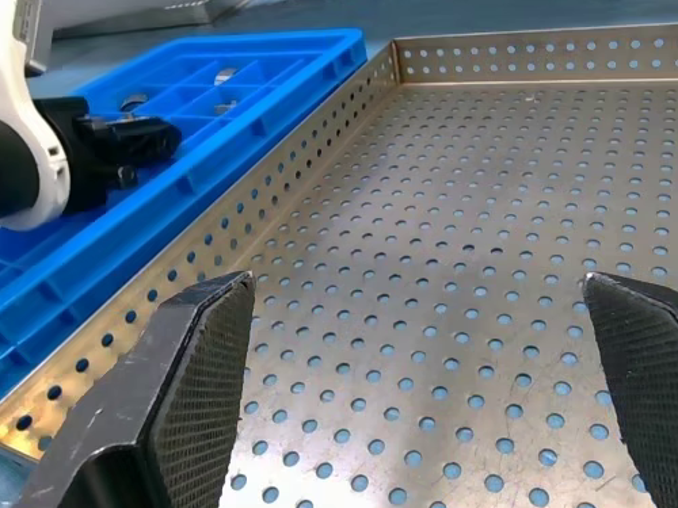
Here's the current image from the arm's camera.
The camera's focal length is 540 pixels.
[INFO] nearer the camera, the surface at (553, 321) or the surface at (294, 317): the surface at (553, 321)
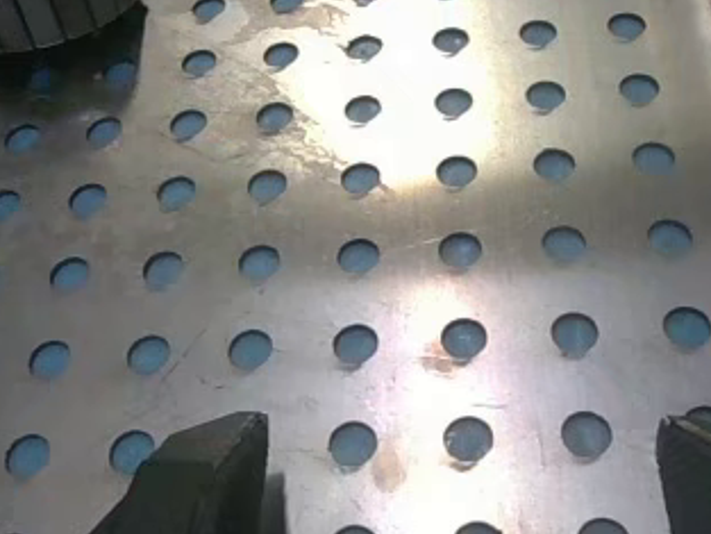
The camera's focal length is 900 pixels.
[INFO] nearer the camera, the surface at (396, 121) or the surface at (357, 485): the surface at (357, 485)
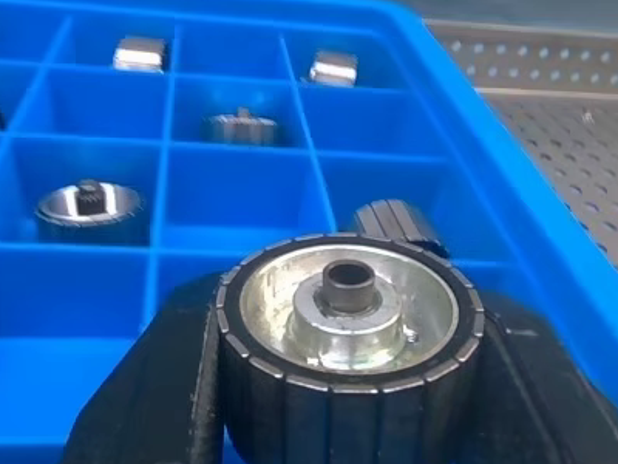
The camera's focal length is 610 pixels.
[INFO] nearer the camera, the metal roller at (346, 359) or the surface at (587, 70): the metal roller at (346, 359)
